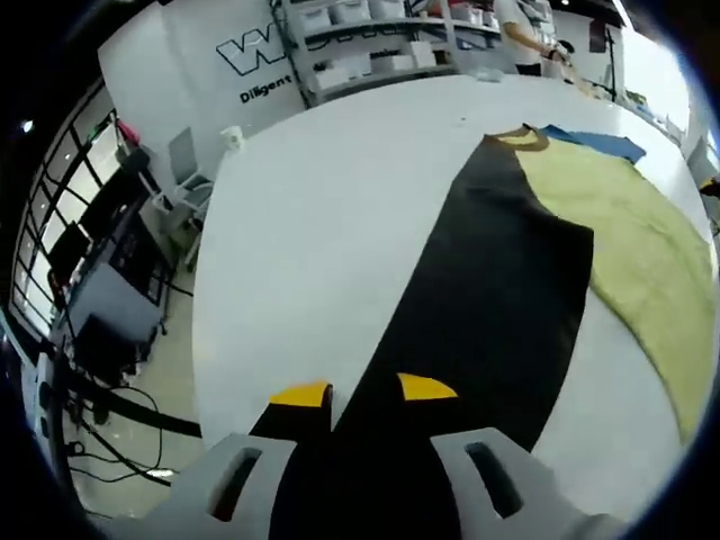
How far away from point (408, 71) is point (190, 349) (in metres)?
2.815

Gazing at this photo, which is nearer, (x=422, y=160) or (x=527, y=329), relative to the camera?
(x=527, y=329)

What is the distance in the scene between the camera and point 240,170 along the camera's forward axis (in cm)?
43.9

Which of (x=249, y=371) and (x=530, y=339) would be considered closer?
(x=530, y=339)

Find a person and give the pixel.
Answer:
(523,34)

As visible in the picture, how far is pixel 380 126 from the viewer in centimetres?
38.5

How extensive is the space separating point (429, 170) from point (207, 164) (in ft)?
7.691

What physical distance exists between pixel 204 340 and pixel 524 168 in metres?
0.382

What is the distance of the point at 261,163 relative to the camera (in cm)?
41.9

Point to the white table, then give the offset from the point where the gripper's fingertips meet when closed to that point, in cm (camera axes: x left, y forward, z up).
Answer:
(326, 225), offset (3.4, 10.4, 9.3)

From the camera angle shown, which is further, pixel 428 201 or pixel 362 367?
pixel 428 201

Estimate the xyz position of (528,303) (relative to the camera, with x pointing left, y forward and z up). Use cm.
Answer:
(-10.3, 12.5, -2.2)

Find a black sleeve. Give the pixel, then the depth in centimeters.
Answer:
[473, 293], 14.2 centimeters

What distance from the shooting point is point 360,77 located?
1679 millimetres

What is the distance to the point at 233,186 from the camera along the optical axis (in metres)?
0.386

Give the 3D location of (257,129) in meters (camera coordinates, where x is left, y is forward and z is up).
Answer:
(1.064, 1.900, 1.374)

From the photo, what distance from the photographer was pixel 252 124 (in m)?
1.839

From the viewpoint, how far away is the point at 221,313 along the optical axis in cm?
19.2

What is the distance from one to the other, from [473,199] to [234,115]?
8.011 ft

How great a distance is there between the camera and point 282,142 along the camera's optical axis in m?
0.478
